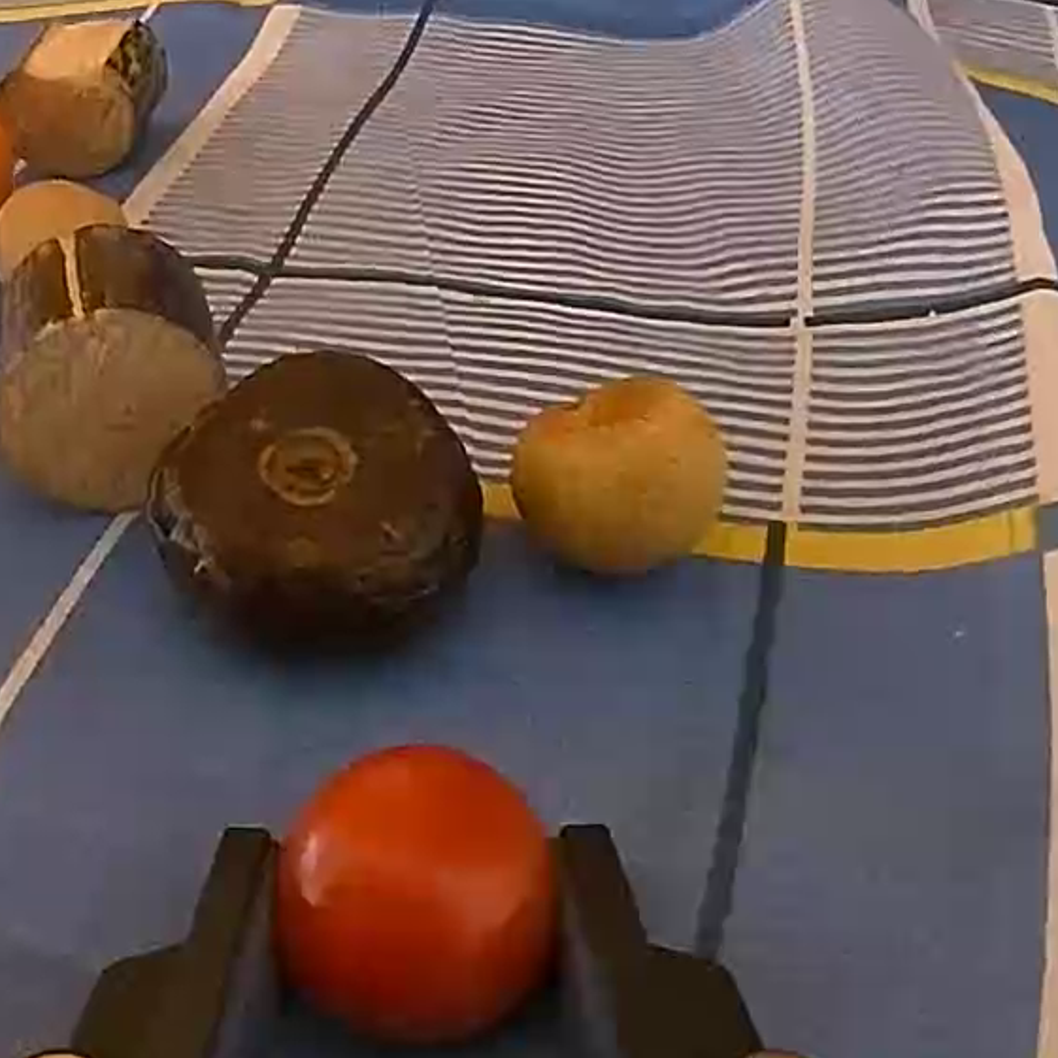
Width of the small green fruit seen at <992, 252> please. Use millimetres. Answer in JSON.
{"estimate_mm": null}

Need depth of the red tomato seen at <415, 891> from the camera. Use millimetres. Answer in JSON.
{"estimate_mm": 104}

Before the grasp: does the yellowish fruit seen at <619, 476> fit within a 10 mm grip aperture? Answer in JSON.
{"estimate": false}

